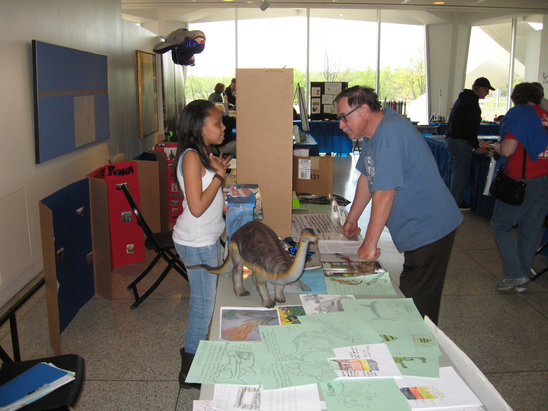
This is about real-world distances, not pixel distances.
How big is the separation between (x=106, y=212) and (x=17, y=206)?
30.9 inches

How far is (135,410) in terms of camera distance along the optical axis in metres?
1.96

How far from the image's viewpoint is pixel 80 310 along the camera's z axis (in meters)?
2.87

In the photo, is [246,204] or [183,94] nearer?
[246,204]

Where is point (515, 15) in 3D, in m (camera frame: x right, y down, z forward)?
(5.54, -4.36, 9.59)

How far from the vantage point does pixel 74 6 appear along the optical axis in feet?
13.0

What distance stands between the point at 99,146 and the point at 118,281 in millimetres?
1906

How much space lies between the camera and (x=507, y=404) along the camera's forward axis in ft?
2.97

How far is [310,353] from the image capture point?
1109 millimetres

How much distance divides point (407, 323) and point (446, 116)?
10.1 metres

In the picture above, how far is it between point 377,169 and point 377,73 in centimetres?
994

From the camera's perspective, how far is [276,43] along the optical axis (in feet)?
34.0

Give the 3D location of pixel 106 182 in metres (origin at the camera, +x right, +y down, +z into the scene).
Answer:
(-1.31, -0.18, 3.27)

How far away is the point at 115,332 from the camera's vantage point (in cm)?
262

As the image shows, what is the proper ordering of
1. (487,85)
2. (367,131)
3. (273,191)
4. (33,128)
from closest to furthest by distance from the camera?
(367,131) → (273,191) → (33,128) → (487,85)

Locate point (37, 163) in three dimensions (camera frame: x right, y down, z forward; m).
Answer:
(-1.85, -0.33, 3.27)

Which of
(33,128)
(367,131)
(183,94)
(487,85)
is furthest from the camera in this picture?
(183,94)

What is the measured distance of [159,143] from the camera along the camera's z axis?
16.9ft

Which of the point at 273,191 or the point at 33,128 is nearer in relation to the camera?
the point at 273,191

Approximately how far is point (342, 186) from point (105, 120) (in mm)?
3581

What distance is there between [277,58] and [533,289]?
8.62 metres

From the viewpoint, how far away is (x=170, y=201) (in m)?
4.53

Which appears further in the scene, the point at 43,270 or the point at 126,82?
the point at 126,82
